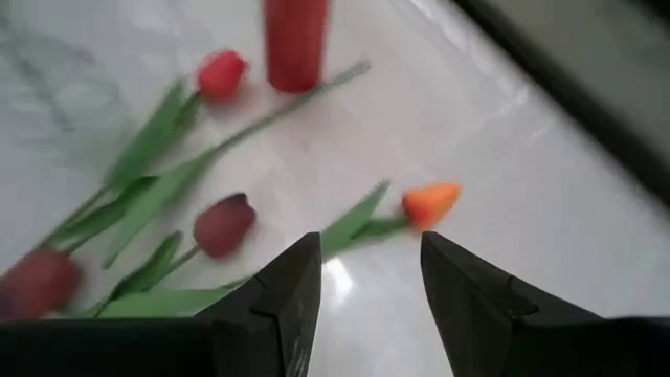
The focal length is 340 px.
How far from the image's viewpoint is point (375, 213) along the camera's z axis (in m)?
0.285

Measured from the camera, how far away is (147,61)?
1.037 feet

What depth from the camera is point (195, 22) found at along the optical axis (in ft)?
1.128

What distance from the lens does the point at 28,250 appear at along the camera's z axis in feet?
0.775

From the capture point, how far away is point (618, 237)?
0.310 m

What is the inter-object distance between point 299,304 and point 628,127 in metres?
0.429

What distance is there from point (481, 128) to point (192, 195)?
0.909ft

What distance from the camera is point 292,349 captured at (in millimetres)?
73

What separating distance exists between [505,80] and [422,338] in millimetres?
289

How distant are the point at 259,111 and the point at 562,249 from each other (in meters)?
0.298

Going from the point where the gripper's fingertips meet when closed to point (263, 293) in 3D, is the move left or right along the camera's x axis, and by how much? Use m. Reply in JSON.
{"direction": "left", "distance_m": 0.025}

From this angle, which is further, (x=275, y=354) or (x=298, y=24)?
(x=298, y=24)

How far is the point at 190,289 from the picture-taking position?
239mm

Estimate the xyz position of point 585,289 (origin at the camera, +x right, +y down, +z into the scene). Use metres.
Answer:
(0.208, 0.084, 0.285)

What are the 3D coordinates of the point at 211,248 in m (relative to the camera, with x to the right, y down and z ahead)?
(-0.089, 0.040, 0.235)

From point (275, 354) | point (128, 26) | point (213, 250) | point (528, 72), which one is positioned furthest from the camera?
point (528, 72)

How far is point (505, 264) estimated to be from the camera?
284 mm

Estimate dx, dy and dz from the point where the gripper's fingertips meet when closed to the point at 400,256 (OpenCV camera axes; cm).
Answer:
(3.8, 3.4, 16.4)

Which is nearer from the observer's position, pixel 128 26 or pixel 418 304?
pixel 418 304

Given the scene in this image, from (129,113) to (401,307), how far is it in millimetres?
278

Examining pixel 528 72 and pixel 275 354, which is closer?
pixel 275 354

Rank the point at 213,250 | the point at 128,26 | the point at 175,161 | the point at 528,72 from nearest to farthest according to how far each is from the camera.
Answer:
1. the point at 213,250
2. the point at 175,161
3. the point at 128,26
4. the point at 528,72

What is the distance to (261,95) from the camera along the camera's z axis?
0.317 metres

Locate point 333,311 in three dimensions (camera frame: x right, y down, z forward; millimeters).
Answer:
(-5, 89, 249)

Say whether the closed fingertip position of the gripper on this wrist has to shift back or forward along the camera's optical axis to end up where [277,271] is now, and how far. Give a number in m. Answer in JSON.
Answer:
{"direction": "back", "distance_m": 0.034}

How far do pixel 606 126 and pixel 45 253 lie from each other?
500mm

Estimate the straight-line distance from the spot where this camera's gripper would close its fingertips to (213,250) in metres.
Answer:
0.163
